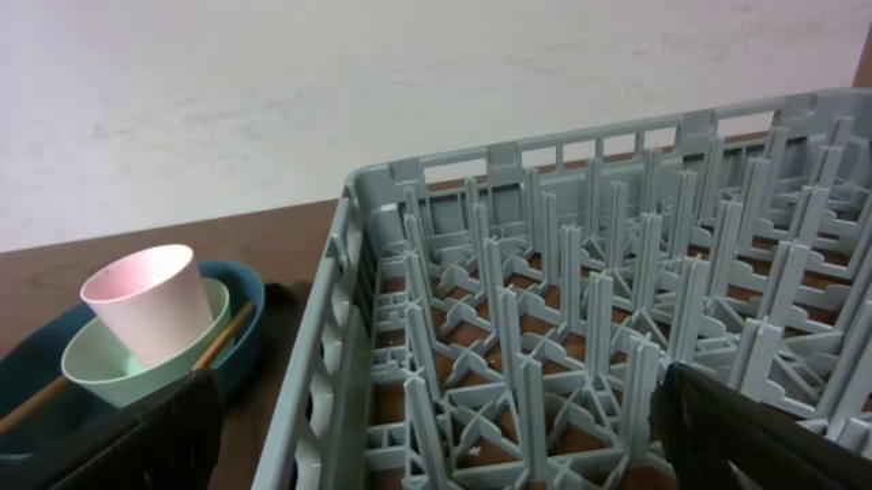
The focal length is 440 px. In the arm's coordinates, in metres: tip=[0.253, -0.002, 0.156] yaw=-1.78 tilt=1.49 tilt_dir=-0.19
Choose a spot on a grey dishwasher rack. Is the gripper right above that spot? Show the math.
Grey dishwasher rack: pixel (572, 313)
Where the gripper would land: below the picture
Gap right in the picture ≈ 0.077 m
Gap up in the picture ≈ 0.193 m
Picture right, in the arm's axes = (cos(yaw), sin(yaw)) = (cos(-1.78), sin(-1.78)) = (-0.208, -0.978)
Picture up, in the arm's axes = (-sin(yaw), cos(yaw)) = (0.978, -0.208)
Move = gap right · picture right + gap up · picture up = 0.077 · (-0.208, -0.978) + 0.193 · (0.978, -0.208) = (0.173, -0.115) m
New position = tip + move = (0.253, -0.002) + (0.173, -0.115) = (0.426, -0.117) m
Distance to move = √(0.173² + (-0.115)²) = 0.208 m
Lined up (within 0.02 m)? 0.208 ≥ 0.02, so no
